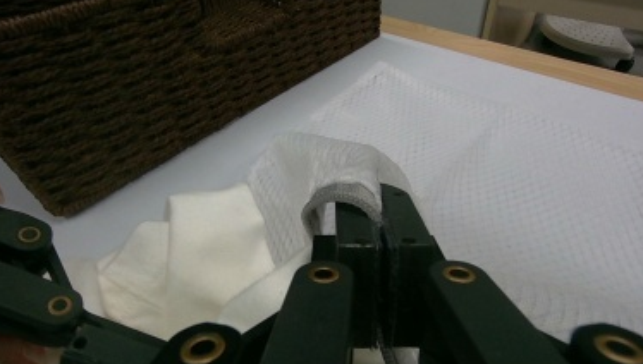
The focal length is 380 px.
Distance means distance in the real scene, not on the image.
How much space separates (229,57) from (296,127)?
0.077 meters

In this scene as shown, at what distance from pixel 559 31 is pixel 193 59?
1733 mm

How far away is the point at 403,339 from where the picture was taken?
0.081 meters

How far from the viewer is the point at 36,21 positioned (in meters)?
0.207

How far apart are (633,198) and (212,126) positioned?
0.309 metres

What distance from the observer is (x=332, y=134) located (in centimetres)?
30.7

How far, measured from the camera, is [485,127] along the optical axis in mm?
296

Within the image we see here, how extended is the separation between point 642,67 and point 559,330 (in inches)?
71.20

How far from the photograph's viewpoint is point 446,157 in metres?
0.275

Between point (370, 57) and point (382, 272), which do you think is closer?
point (382, 272)

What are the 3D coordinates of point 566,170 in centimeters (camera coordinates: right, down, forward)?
(17.1, -0.8, 25.3)

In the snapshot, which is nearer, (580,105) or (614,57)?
(580,105)

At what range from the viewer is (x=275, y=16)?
12.66 inches

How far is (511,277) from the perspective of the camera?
19.7cm

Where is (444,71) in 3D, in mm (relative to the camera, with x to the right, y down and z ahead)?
(123, -111, 370)

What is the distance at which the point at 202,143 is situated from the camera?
0.314 metres

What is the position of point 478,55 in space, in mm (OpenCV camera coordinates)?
(172, -138, 402)

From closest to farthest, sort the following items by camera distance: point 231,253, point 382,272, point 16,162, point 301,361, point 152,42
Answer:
point 301,361
point 382,272
point 231,253
point 16,162
point 152,42

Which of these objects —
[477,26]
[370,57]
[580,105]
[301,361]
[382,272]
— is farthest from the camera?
[477,26]

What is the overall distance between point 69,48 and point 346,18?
25.2 cm

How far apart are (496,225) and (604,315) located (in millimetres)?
70

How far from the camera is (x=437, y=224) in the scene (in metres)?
0.230

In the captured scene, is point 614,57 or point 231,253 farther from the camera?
point 614,57
